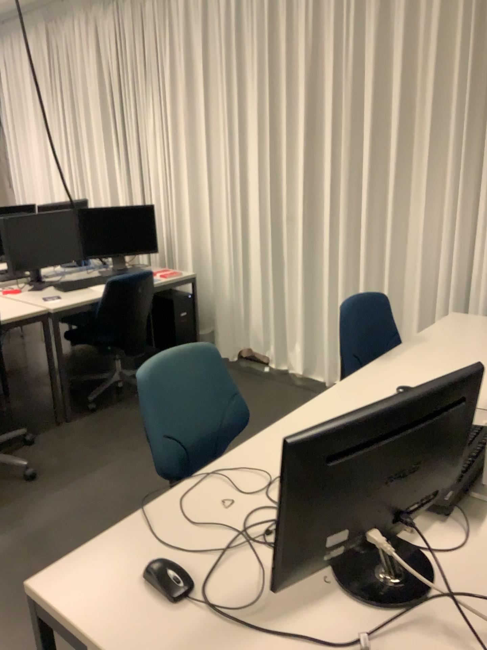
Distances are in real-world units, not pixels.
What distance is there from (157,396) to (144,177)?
124 inches

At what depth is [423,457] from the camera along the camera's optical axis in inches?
40.9

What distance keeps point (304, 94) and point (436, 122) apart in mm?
869

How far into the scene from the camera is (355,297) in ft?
7.65

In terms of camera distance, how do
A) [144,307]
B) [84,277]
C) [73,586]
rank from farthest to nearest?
1. [84,277]
2. [144,307]
3. [73,586]

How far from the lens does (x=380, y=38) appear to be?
2980 mm

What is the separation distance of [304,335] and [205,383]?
2.05 metres

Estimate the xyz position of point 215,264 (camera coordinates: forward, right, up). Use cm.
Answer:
(418, -21, 41)

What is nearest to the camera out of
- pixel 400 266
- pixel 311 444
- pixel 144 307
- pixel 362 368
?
pixel 311 444

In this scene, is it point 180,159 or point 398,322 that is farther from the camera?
point 180,159

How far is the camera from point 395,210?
3133mm

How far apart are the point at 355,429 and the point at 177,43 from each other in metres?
3.78

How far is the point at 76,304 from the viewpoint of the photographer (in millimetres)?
3311

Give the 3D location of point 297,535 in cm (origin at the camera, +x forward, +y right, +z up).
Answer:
(88, 9, -35)

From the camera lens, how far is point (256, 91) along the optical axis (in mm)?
3551

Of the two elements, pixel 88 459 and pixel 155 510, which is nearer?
pixel 155 510

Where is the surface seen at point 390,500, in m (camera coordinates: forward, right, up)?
(1.02, 0.28, -0.34)

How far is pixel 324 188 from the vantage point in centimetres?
339

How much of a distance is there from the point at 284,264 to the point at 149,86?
69.6 inches

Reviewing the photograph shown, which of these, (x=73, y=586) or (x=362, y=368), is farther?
(x=362, y=368)

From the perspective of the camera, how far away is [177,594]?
1.02 m

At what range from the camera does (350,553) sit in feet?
3.51

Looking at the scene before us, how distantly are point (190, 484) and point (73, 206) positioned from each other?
306 cm
